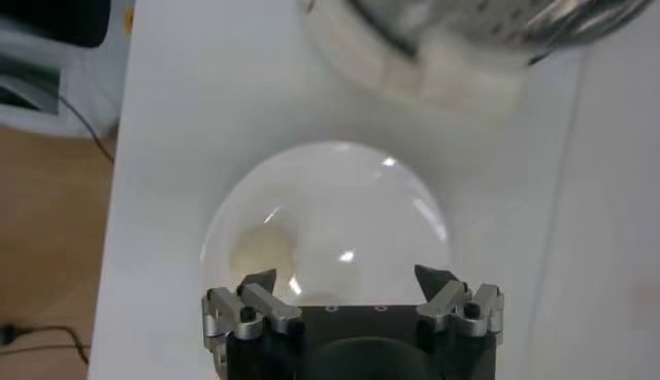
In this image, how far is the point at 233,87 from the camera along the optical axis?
39.4 cm

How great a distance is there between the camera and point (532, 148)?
1.600 feet

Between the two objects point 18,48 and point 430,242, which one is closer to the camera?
point 430,242

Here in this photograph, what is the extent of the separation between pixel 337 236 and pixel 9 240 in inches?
45.80

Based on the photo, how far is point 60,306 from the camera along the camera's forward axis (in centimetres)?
107.6

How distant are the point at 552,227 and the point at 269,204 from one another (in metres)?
0.419

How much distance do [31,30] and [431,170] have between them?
36.28 inches

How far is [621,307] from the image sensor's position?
0.545 metres

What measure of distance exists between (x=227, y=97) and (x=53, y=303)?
3.675 ft

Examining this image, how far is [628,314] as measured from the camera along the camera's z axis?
551 mm

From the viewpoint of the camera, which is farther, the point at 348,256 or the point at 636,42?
the point at 636,42

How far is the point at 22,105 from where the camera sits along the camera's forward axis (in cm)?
80.8

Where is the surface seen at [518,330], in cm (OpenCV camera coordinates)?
(28.3, 20.5, 51.3)

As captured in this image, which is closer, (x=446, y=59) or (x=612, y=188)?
(x=446, y=59)

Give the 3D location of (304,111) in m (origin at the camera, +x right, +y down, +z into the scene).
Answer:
(-0.034, -0.104, 0.414)

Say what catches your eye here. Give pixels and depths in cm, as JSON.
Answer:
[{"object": "plate", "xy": [330, 208], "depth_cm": 42.5}]

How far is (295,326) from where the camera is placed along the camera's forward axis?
5.87 inches

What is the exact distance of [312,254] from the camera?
42.8 centimetres
